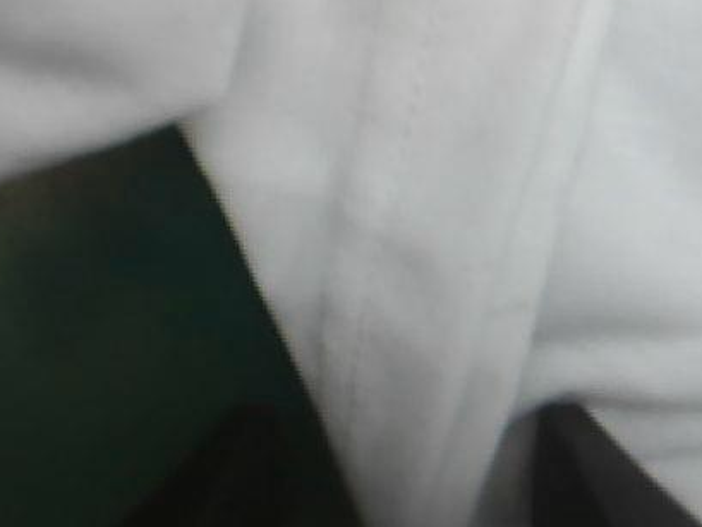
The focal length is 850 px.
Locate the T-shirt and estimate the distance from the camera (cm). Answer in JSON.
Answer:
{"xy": [429, 304], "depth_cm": 10.0}

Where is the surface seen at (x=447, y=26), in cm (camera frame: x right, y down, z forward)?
(1.1, -2.6, 9.2)

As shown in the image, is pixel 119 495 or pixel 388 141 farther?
pixel 119 495

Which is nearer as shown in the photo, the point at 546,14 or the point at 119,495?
the point at 546,14

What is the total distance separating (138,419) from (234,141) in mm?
41

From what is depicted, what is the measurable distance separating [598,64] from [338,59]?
0.029 m

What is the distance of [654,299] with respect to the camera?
10.3 centimetres

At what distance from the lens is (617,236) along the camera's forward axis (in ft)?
0.331

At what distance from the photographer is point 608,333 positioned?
0.105m

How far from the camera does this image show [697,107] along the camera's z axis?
9.5 centimetres

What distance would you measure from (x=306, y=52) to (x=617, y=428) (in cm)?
6.4

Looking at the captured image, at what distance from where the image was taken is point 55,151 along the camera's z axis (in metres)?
0.096

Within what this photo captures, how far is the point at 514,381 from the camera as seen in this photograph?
0.104m

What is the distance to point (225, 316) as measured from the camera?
10.8cm

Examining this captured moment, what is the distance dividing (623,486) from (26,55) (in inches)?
3.07

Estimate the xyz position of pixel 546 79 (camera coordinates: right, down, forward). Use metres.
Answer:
(0.022, -0.021, 0.094)

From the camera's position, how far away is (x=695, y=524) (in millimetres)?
85
